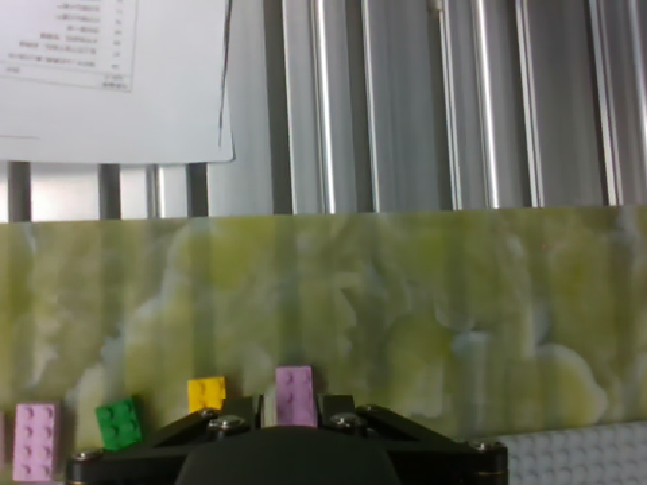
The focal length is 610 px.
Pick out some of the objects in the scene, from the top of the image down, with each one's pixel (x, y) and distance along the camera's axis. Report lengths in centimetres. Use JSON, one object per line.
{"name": "yellow lego brick", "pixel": [209, 392], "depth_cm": 26.7}
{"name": "green lego brick", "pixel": [119, 426], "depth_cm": 26.3}
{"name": "pink lego brick", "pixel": [35, 454], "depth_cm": 25.9}

